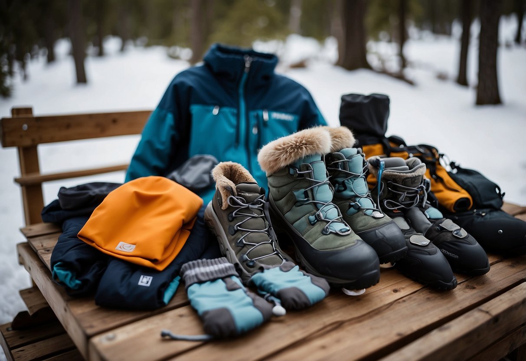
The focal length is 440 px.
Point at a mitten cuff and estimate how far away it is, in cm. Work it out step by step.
Location: (206, 270)
Edge pixels: (181, 274), (233, 266)
Size in the image = √((233 − 181)² + (274 − 266)²) = 53 px
Physical size ≈ 9.6 cm
Distance = focal length × physical size / size in the image = 440 × 9.6 / 53 = 79.7 cm
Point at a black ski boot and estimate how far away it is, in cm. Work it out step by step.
Location: (416, 242)
Edge pixels: (374, 159), (439, 288)
Size in the image = √((439 − 374)² + (288 − 159)²) = 144 px
Physical size ≈ 27.8 cm
Distance = focal length × physical size / size in the image = 440 × 27.8 / 144 = 84.9 cm
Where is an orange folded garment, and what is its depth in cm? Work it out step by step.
Location: (143, 221)
Edge pixels: (79, 237), (202, 204)
Size in the image = √((202 − 79)² + (237 − 204)²) = 127 px
Physical size ≈ 24.6 cm
Distance = focal length × physical size / size in the image = 440 × 24.6 / 127 = 85.2 cm
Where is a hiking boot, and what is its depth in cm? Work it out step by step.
Location: (314, 211)
Edge pixels: (279, 138), (354, 288)
Size in the image = √((354 − 279)² + (288 − 138)²) = 168 px
Physical size ≈ 32.1 cm
Distance = focal length × physical size / size in the image = 440 × 32.1 / 168 = 84.1 cm
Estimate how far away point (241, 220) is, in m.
0.848
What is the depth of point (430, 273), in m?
0.821
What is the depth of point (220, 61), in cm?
120.3
